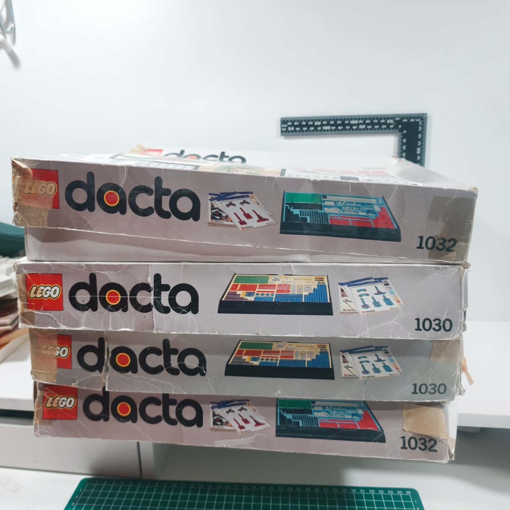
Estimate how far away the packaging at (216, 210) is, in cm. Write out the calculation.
Edge pixels: (14, 207), (475, 210)
Actual size ≈ 51.6 cm
Apparent size = √((475 - 14)² + (210 - 207)²) = 461 px
Focal length ≈ 450 px
Depth = focal length · actual size / apparent size = 450 · 51.6 / 461 = 50.4 cm
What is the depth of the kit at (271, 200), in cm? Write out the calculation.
Edge pixels: (14, 206), (476, 209)
Actual size ≈ 51.6 cm
Apparent size = √((476 - 14)² + (209 - 206)²) = 462 px
Depth = focal length · actual size / apparent size = 450 · 51.6 / 462 = 50.3 cm
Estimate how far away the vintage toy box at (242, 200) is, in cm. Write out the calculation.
Edge pixels: (13, 206), (473, 209)
Actual size ≈ 51.4 cm
Apparent size = √((473 - 13)² + (209 - 206)²) = 460 px
Depth = focal length · actual size / apparent size = 450 · 51.4 / 460 = 50.3 cm
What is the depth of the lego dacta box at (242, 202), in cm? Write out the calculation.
Edge pixels: (14, 205), (474, 208)
Actual size ≈ 51.4 cm
Apparent size = √((474 - 14)² + (208 - 205)²) = 460 px
Depth = focal length · actual size / apparent size = 450 · 51.4 / 460 = 50.3 cm
